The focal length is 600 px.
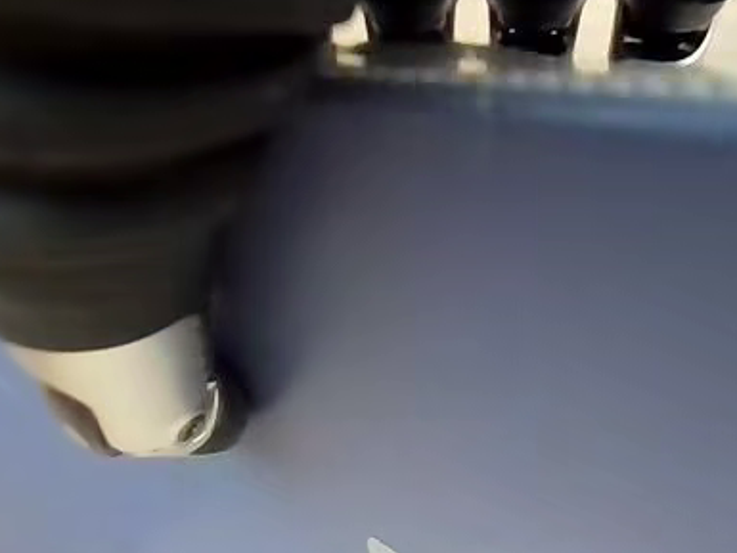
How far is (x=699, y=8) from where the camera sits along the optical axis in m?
0.098

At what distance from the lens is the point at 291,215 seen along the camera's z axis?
10.4 cm

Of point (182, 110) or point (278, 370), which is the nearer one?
point (182, 110)

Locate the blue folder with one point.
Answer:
(605, 381)

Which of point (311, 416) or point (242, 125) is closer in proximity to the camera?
point (242, 125)

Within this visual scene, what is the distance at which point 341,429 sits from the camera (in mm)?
126

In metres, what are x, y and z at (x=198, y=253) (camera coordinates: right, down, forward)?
(-0.026, -0.003, 0.092)

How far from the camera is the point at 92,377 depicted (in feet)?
0.340

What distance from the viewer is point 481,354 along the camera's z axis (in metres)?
0.101

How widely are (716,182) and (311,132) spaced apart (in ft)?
0.187

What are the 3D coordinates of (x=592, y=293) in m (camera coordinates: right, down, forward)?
(0.033, 0.003, 0.086)

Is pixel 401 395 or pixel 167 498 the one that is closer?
pixel 401 395

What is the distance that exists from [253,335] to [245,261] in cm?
1.8

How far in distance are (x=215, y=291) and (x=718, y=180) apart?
86 mm

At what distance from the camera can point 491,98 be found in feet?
0.270

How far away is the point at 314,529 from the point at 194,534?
0.157ft

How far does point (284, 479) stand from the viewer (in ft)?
0.466

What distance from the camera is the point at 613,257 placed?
8.3cm
